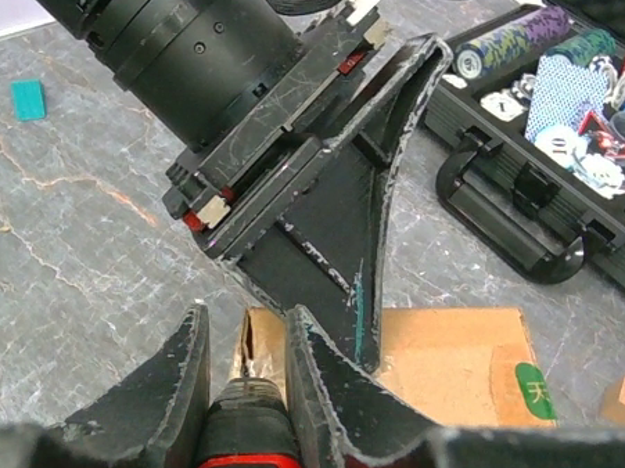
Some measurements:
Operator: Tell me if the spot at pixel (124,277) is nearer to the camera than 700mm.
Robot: Yep
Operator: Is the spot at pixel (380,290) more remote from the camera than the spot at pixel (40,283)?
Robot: Nope
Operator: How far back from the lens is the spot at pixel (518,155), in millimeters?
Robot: Approx. 506mm
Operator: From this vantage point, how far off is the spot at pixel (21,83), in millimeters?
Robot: Approx. 525mm
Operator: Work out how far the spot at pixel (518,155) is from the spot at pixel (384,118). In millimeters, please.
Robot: Approx. 340mm
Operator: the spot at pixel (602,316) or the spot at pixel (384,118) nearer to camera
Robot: The spot at pixel (384,118)
